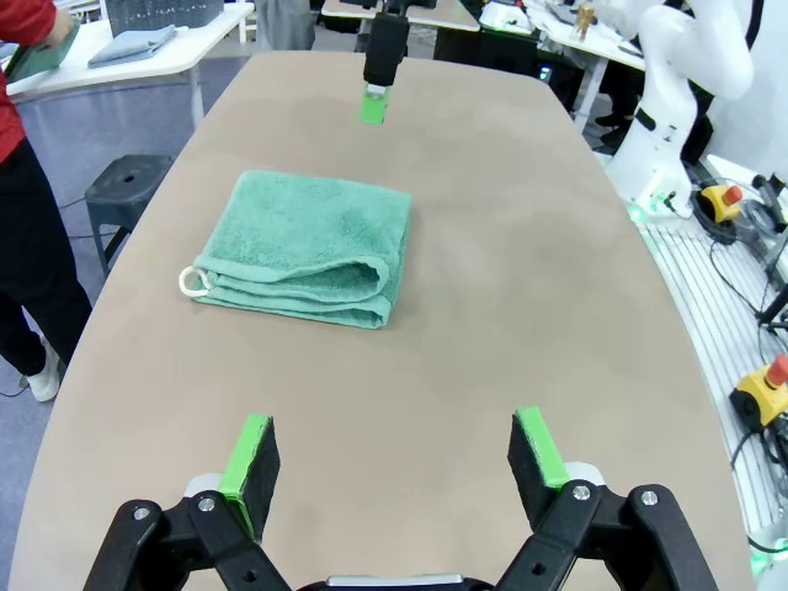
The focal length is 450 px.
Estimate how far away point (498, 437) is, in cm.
32.1
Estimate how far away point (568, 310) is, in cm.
41.1
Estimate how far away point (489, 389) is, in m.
0.348
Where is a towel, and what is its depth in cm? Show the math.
Position in the image: (305, 245)
Edges: (213, 232), (403, 261)
Size in the image = √((403 − 213)² + (261 − 232)²) = 192 px
Physical size ≈ 18.2 cm
Distance from the camera = focal length × physical size ÷ size in the image = 450 × 18.2 ÷ 192 = 42.7 cm
